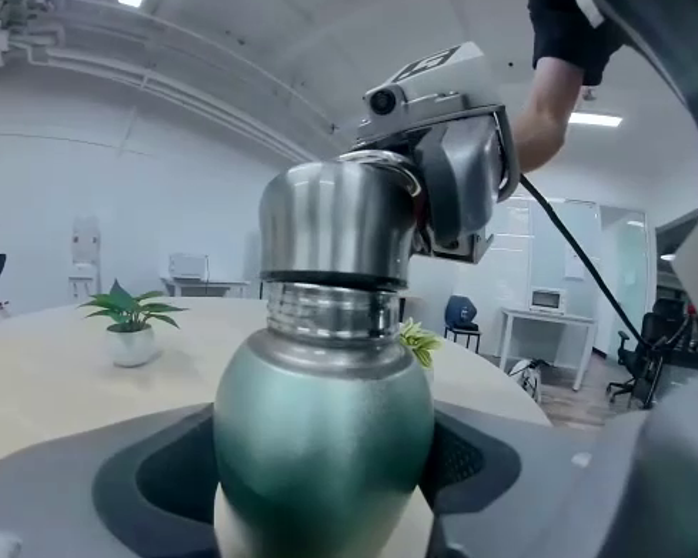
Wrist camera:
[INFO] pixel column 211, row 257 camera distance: 2.36 metres
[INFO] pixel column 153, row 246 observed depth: 1.74 metres
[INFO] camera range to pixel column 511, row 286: 2.78 metres
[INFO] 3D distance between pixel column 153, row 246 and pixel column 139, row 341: 2.47 metres
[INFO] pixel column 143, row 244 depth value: 1.65 metres
